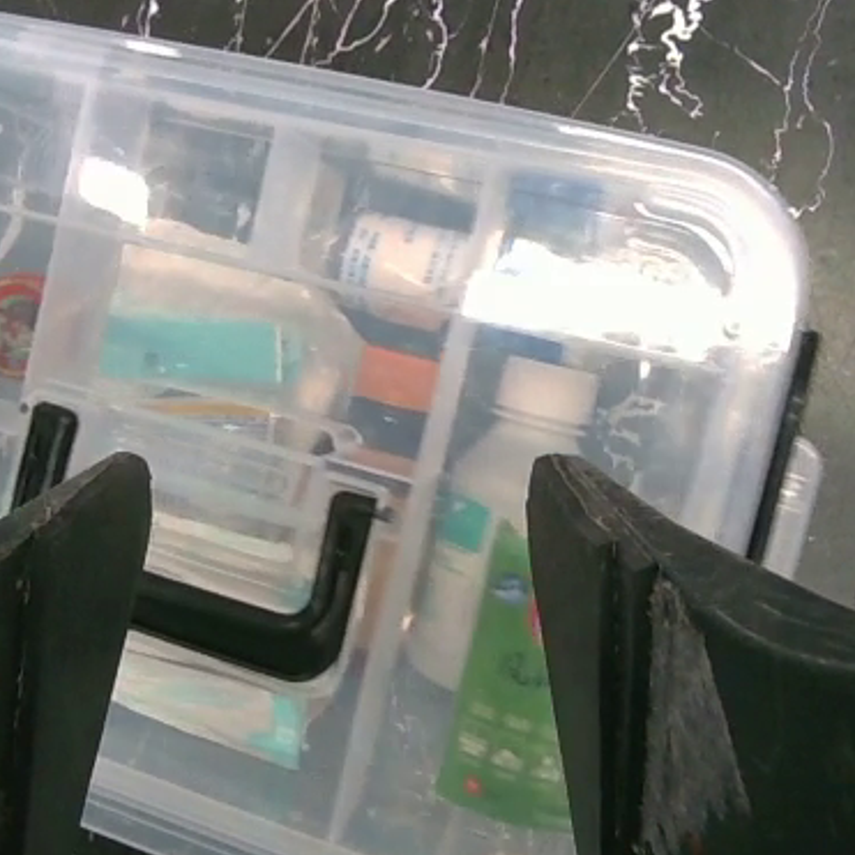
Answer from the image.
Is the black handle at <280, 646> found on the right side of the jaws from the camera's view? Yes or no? No.
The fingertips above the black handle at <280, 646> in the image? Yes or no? Yes.
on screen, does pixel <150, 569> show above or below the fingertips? Below.
